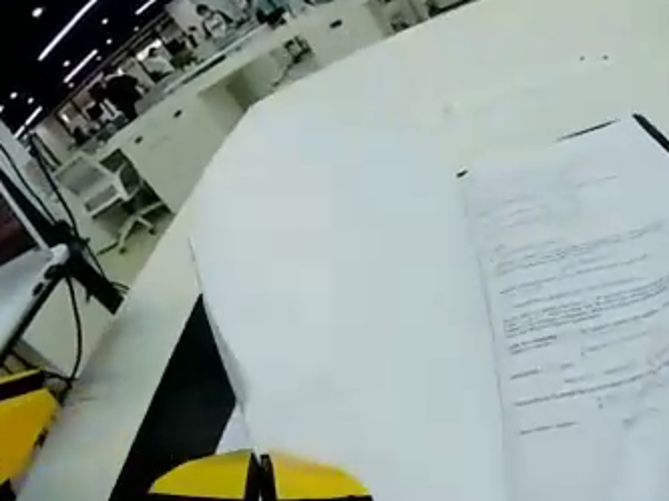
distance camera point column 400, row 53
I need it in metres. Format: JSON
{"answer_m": 0.802}
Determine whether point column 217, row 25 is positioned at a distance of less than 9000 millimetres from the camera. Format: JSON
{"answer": true}
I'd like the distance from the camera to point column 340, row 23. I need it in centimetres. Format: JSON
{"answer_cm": 208.8}
